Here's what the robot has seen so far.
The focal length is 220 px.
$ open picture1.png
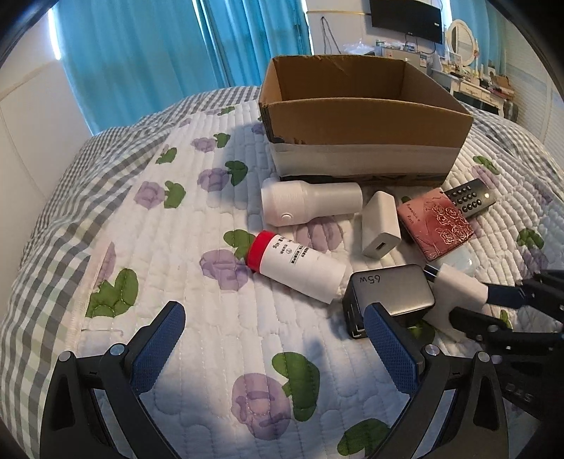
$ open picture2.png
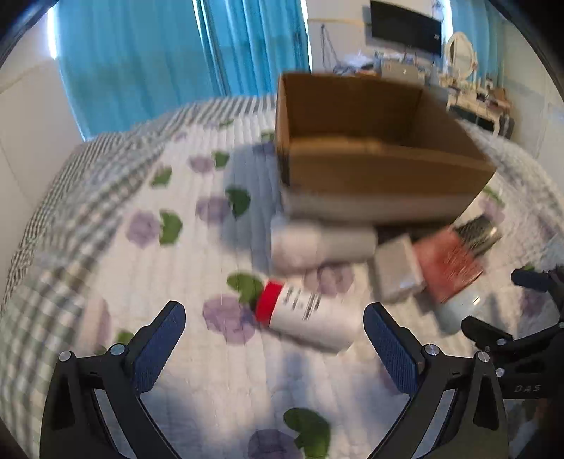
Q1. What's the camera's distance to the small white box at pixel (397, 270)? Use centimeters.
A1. approx. 16.9 cm

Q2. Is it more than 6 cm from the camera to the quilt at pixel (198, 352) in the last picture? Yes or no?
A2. yes

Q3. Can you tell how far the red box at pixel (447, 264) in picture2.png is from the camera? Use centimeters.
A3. approx. 16.0 cm

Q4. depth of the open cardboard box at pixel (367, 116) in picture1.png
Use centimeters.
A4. approx. 14.4 cm

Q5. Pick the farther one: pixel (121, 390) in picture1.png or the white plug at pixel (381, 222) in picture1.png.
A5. the white plug at pixel (381, 222) in picture1.png

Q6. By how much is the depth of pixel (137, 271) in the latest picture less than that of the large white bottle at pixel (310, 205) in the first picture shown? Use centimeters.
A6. 5.2 cm

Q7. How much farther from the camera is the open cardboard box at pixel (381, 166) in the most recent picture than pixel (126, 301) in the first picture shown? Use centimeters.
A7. 2.2 cm

